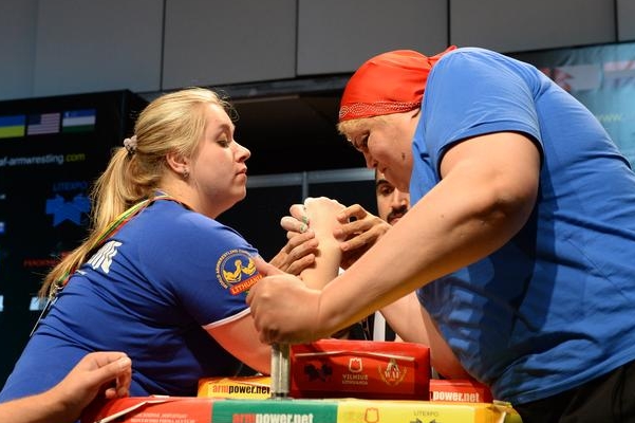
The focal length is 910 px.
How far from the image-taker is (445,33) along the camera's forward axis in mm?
4438

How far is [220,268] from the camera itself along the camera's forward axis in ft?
5.27

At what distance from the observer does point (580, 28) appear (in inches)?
167

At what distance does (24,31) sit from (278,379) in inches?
179

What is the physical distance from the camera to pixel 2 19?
17.2 ft

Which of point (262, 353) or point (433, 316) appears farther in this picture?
point (262, 353)

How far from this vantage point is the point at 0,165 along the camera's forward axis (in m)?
4.76

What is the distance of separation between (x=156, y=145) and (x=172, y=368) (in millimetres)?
638

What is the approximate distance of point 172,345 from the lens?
5.33 feet

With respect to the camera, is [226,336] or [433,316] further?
[226,336]

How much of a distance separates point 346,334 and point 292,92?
2.59 m

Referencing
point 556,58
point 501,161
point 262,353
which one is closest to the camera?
point 501,161

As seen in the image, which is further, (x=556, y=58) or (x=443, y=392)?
(x=556, y=58)

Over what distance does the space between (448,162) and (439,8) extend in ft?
11.6

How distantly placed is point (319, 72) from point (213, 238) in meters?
3.05

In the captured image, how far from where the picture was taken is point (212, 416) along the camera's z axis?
1.14 m

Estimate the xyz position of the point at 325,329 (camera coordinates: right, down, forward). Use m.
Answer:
(0.01, 0.15, 1.12)

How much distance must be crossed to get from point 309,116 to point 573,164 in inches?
154

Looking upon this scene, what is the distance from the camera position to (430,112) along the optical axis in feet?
3.97

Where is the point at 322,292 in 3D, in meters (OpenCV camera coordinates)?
(0.01, 0.10, 1.13)

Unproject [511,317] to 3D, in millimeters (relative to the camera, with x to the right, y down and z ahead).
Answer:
(248, 135, 1162)

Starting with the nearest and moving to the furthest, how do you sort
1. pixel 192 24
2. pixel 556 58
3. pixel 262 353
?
pixel 262 353
pixel 556 58
pixel 192 24

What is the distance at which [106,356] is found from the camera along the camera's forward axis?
1.38 metres
